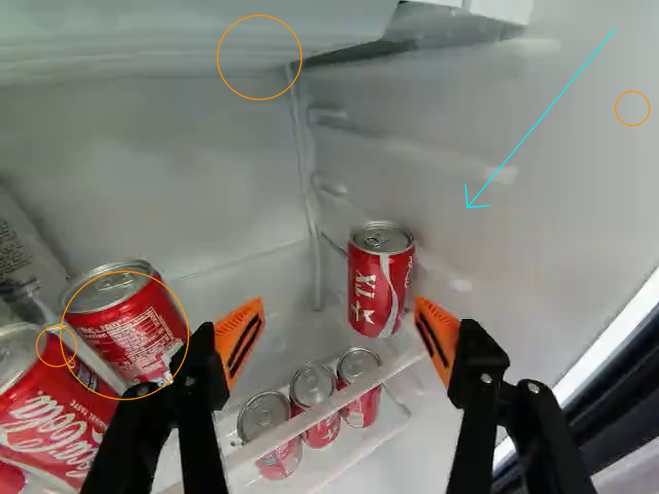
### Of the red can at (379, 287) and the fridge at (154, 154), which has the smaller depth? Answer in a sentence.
Depth-wise, of the red can at (379, 287) and the fridge at (154, 154), the nearer is the red can.

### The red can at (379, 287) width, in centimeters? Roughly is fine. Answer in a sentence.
The red can at (379, 287) measures 6cm across.

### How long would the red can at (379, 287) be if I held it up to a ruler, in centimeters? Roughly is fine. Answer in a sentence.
The physical length of the red can at (379, 287) comes to roughly 11cm.

